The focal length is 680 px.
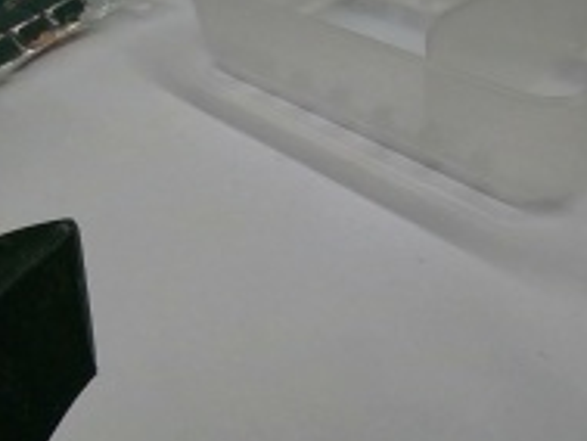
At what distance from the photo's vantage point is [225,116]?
0.319m

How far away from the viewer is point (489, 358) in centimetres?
19.8

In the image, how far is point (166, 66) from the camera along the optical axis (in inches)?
14.36

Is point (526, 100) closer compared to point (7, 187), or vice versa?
point (526, 100)

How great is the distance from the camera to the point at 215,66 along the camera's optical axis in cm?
35.9

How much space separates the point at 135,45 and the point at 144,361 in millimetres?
231

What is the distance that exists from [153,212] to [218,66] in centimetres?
11.7

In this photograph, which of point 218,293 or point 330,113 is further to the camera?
point 330,113

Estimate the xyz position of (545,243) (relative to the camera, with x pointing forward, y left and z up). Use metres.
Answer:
(0.232, -0.090, -0.008)

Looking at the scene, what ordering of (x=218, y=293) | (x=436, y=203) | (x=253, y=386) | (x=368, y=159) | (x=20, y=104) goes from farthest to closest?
1. (x=20, y=104)
2. (x=368, y=159)
3. (x=436, y=203)
4. (x=218, y=293)
5. (x=253, y=386)

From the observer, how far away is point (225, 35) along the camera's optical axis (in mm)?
333

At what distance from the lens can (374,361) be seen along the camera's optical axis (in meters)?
0.202

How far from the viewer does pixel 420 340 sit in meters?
0.207

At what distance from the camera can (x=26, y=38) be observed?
15.07 inches

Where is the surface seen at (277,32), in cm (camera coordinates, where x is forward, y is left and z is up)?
(29.7, 0.6, 8.2)

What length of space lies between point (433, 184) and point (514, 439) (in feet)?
0.374

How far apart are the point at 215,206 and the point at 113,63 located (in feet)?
0.481
